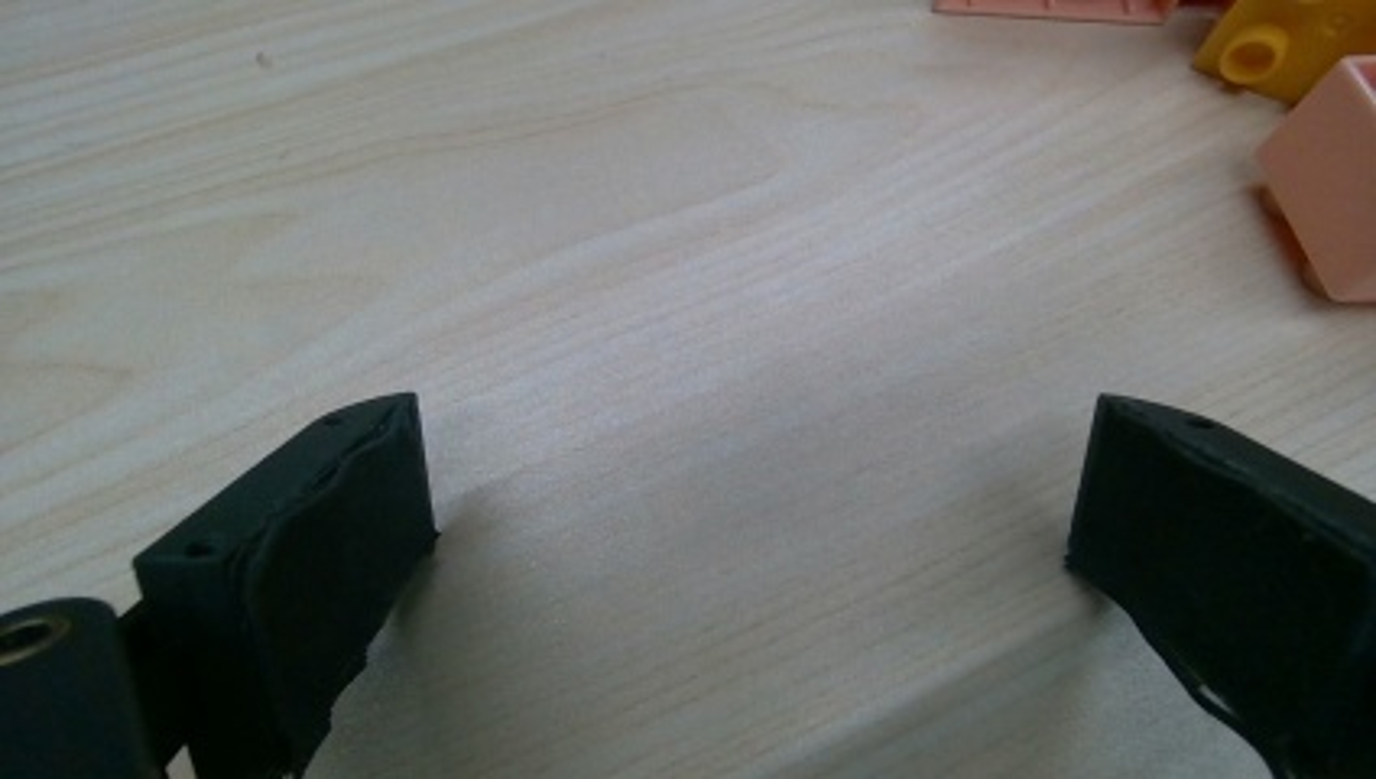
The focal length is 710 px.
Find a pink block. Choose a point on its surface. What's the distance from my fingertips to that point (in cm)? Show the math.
Where the fingertips would meet: pixel (747, 436), depth ≈ 11.4 cm
Pink block: pixel (1315, 154), depth ≈ 11.1 cm
Ahead = object depth - fingertip depth = 11.1 - 11.4 = -0.3 cm
Right of the fingertips ≈ 9.0 cm
Down from the fingertips ≈ -4.5 cm
Distance = sqrt(ahead^2 + right^2 + down^2) = sqrt((-0.3)^2 + 9.0^2 + (-4.5)^2) = 10.1 cm
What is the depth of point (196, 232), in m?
0.126
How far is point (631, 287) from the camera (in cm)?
11.9
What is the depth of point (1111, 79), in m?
0.140
